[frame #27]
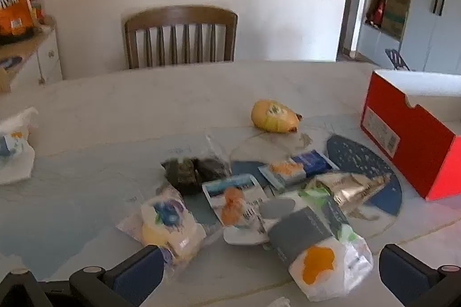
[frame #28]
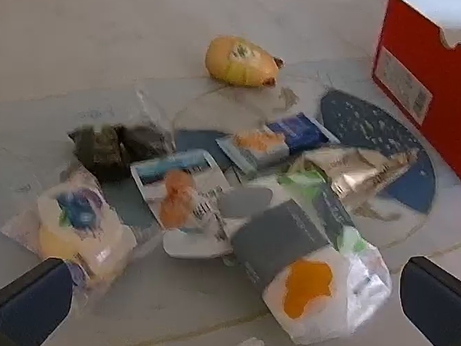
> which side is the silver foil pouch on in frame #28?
right
